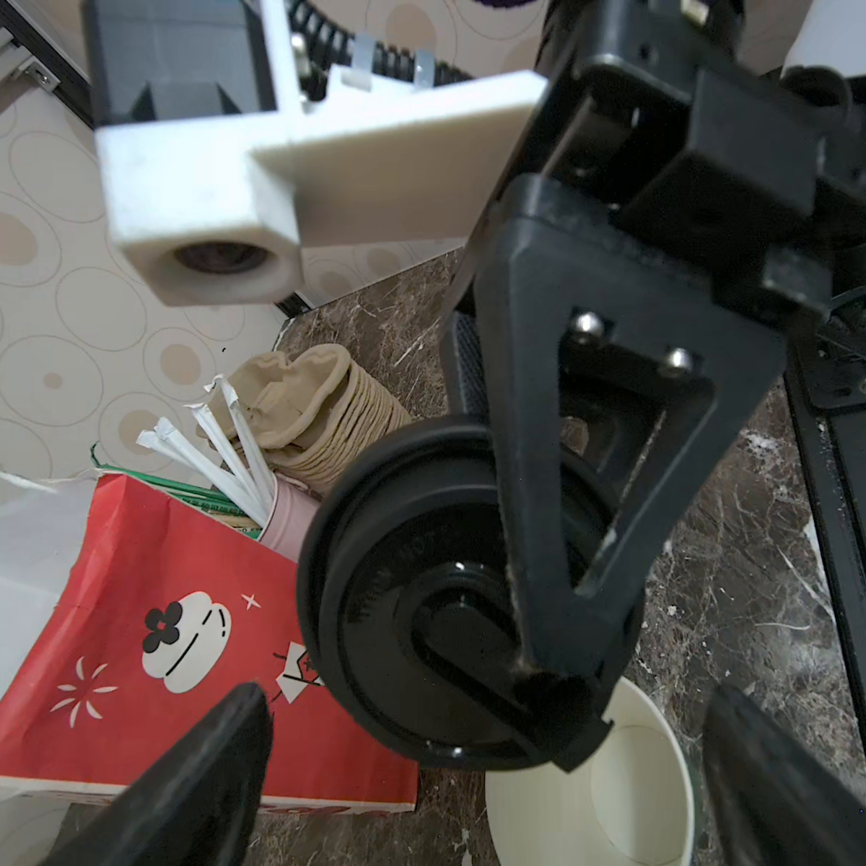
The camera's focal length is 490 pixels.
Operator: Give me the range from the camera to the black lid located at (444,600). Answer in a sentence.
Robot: In this image, the depth of the black lid located at (444,600) is roughly 4.3 inches.
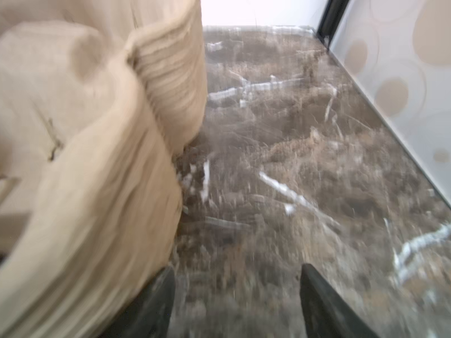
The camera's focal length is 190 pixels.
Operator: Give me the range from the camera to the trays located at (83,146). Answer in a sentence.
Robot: In this image, the depth of the trays located at (83,146) is roughly 2.1 inches.
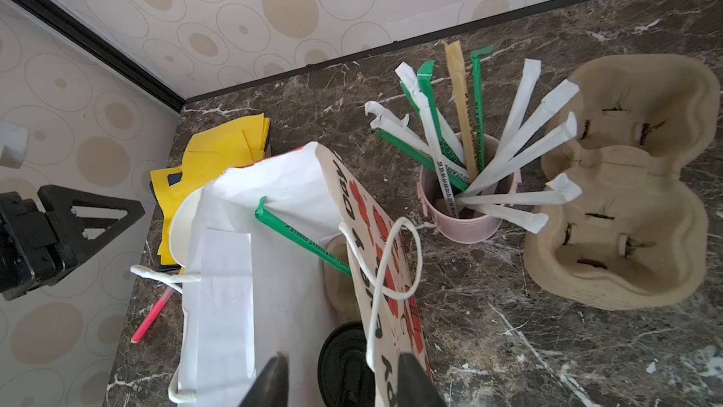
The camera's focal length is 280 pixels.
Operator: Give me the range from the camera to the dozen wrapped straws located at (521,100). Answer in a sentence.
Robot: In this image, the depth of the dozen wrapped straws located at (521,100) is roughly 10.0 inches.
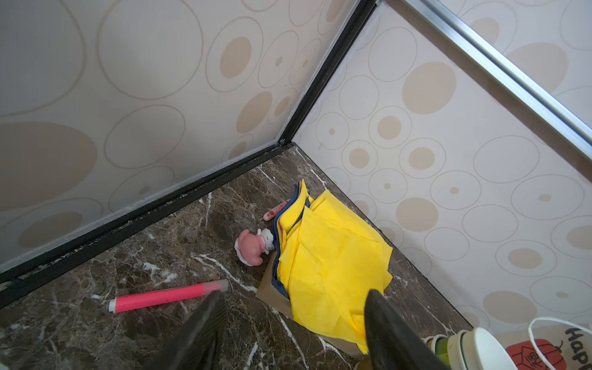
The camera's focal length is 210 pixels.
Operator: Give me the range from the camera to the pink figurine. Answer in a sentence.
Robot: In this image, the depth of the pink figurine is roughly 13.3 inches.
